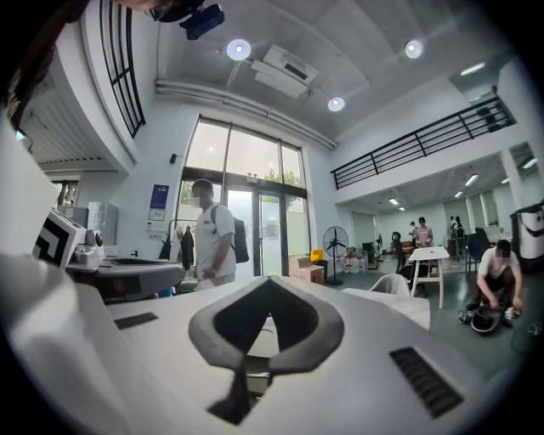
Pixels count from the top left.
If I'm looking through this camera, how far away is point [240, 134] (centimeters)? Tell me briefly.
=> The camera sees point [240, 134] at a depth of 318.5 centimeters.
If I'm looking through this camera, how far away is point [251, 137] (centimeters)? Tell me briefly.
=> The camera sees point [251, 137] at a depth of 336.1 centimeters.
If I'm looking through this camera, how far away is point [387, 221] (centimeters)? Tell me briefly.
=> The camera sees point [387, 221] at a depth of 466.5 centimeters.
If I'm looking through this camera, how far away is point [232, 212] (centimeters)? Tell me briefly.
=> The camera sees point [232, 212] at a depth of 271.9 centimeters.
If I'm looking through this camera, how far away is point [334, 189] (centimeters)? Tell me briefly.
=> The camera sees point [334, 189] at a depth of 409.1 centimeters.
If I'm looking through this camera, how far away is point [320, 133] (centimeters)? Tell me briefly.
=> The camera sees point [320, 133] at a depth of 374.0 centimeters.
